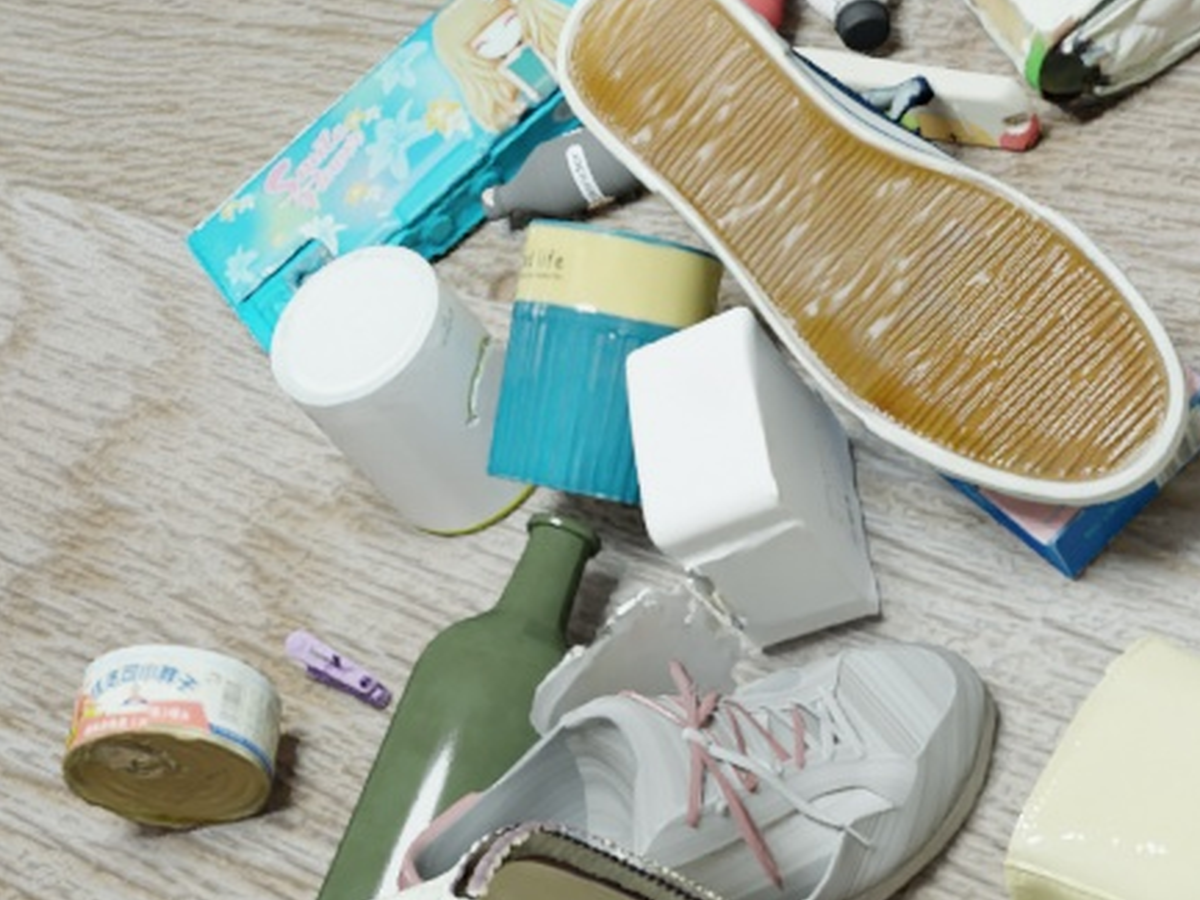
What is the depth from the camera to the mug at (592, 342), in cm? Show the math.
Opposite edges: (628, 232), (576, 494)
True size across the view ~ 11.0 cm
Apparent size = sqrt((628 - 576)**2 + (494 - 232)**2) = 267 px
Focal length ~ 2540 px
Depth = focal length * true size / apparent size = 2540 * 11.0 / 267 = 104.6 cm
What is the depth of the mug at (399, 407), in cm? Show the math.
Opposite edges: (308, 277), (524, 502)
True size across the view ~ 13.2 cm
Apparent size = sqrt((524 - 308)**2 + (502 - 277)**2) = 312 px
Depth = focal length * true size / apparent size = 2540 * 13.2 / 312 = 107.5 cm
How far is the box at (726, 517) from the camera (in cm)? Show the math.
Opposite edges: (531, 713), (880, 594)
True size across the view ~ 13.9 cm
Apparent size = sqrt((880 - 531)**2 + (713 - 594)**2) = 369 px
Depth = focal length * true size / apparent size = 2540 * 13.9 / 369 = 95.7 cm
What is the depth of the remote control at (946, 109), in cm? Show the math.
Opposite edges: (798, 52), (1031, 90)
True size across the view ~ 10.2 cm
Apparent size = sqrt((1031 - 798)**2 + (90 - 52)**2) = 236 px
Depth = focal length * true size / apparent size = 2540 * 10.2 / 236 = 109.8 cm
